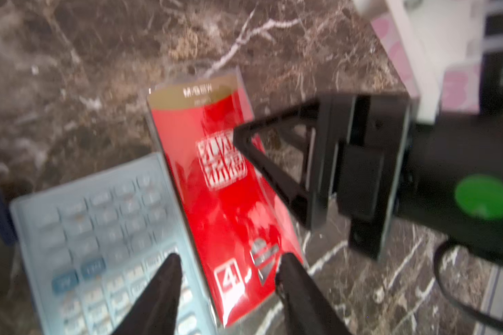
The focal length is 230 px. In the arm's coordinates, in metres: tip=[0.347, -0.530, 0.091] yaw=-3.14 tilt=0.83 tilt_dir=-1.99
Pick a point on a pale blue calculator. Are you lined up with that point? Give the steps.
Pale blue calculator: at (105, 231)
Going straight down, the gripper lands at: (186, 243)
Offset right in the image ≈ -0.048 m
Offset up in the image ≈ 0.009 m
Image right, in the arm's axes = (cos(yaw), sin(yaw)) = (cos(-3.14), sin(-3.14)) = (-1.000, -0.002)
Image up, in the arm's axes = (-sin(yaw), cos(yaw)) = (0.002, -1.000)
Move = offset right · image right + offset up · image up = -0.048 · (-1.000, -0.002) + 0.009 · (0.002, -1.000) = (0.048, -0.009) m
Goal = tip + move = (0.347, -0.530) + (0.048, -0.009) = (0.395, -0.539) m
Distance to move = √(0.048² + (-0.009)²) = 0.049 m
Lined up (within 0.02 m)? 0.049 ≥ 0.02, so no
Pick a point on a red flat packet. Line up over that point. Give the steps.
Red flat packet: at (212, 161)
Going straight down, the gripper lands at: (186, 243)
Offset right in the image ≈ 0.018 m
Offset up in the image ≈ 0.053 m
Image right, in the arm's axes = (cos(yaw), sin(yaw)) = (cos(-3.14), sin(-3.14)) = (-1.000, -0.002)
Image up, in the arm's axes = (-sin(yaw), cos(yaw)) = (0.002, -1.000)
Move = offset right · image right + offset up · image up = 0.018 · (-1.000, -0.002) + 0.053 · (0.002, -1.000) = (-0.018, -0.053) m
Goal = tip + move = (0.347, -0.530) + (-0.018, -0.053) = (0.329, -0.583) m
Distance to move = √((-0.018)² + (-0.053)²) = 0.056 m
Lined up before the move (within 0.02 m)? 0.056 ≥ 0.02, so no
